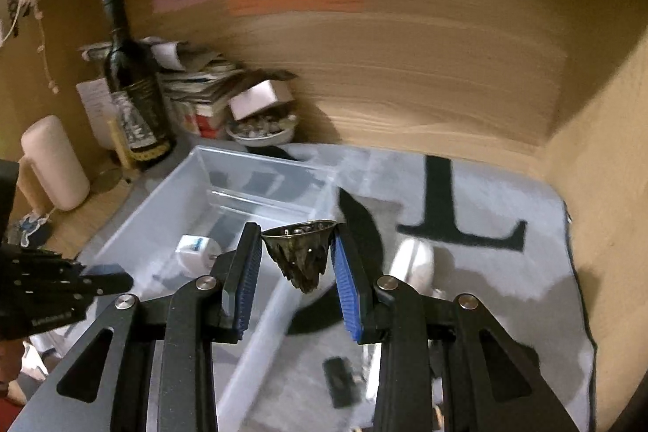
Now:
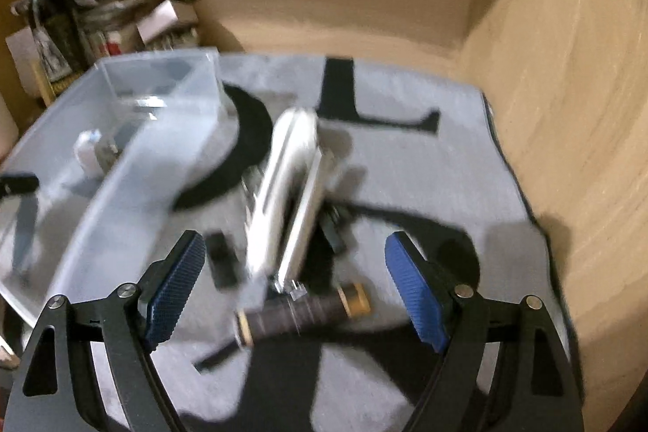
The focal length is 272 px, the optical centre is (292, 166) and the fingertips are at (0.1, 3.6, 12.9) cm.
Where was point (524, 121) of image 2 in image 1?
[597, 237]
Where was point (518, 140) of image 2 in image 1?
[589, 254]
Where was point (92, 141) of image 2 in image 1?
[198, 248]
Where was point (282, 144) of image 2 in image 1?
[405, 275]
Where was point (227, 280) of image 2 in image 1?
[343, 399]
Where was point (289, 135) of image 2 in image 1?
[411, 266]
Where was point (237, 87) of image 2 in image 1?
[341, 189]
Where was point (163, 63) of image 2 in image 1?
[271, 166]
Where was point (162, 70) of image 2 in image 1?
[269, 171]
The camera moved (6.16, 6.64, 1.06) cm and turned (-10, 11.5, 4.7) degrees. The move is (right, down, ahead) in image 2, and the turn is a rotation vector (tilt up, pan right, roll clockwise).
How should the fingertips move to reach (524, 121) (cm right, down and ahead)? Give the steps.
In image 1: (597, 237)
Lens distortion: too large to triangulate
Estimated depth ≈ 19.8 cm
Right of the camera ≈ 23.5 cm
Down from the camera ≈ -4.6 cm
From the fingertips = (right, down, depth) − fingertips = (23.5, -4.6, 19.8) − (0.1, 3.6, 12.9) = (23.4, -8.2, 6.9) cm
Is that point where the fingertips would close? no
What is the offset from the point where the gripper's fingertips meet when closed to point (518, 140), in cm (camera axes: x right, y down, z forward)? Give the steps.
In image 1: (589, 254)
Lens distortion: too large to triangulate
Estimated depth ≈ 21.0 cm
Right of the camera ≈ 23.5 cm
Down from the camera ≈ -2.7 cm
From the fingertips = (right, down, depth) − fingertips = (23.5, -2.7, 21.0) − (0.1, 3.6, 12.9) = (23.4, -6.3, 8.1) cm
Is that point where the fingertips would close? no
